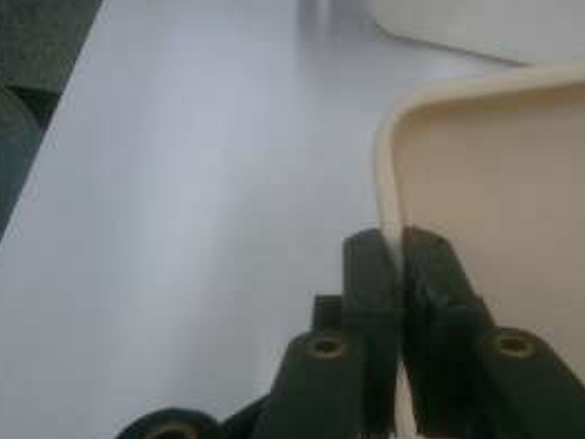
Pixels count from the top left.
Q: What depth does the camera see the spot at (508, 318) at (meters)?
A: about 0.117 m
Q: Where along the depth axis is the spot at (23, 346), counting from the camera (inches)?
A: about 6.3 in
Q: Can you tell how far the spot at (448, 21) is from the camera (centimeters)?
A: about 24.5 cm
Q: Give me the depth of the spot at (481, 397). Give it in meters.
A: about 0.063 m
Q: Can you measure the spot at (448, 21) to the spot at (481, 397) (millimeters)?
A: about 229 mm
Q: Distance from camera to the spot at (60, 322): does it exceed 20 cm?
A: no
